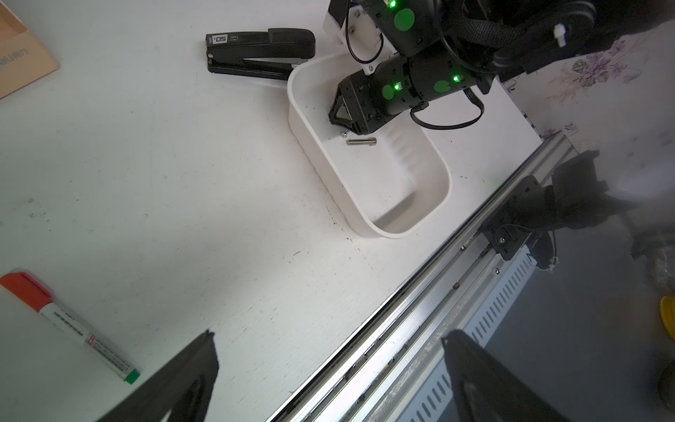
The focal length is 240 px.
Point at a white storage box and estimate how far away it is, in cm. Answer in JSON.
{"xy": [368, 228], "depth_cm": 28.8}
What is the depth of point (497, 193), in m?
0.45
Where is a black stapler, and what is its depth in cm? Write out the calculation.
Pixel: (259, 50)
Opposite edges: (206, 54), (314, 54)
Size in the image = 314 − 206 = 108 px
Real size ≈ 14.7 cm
Distance = focal length × real size ÷ size in the image = 240 × 14.7 ÷ 108 = 32.7 cm
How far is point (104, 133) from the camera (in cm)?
26.8
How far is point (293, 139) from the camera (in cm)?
34.2
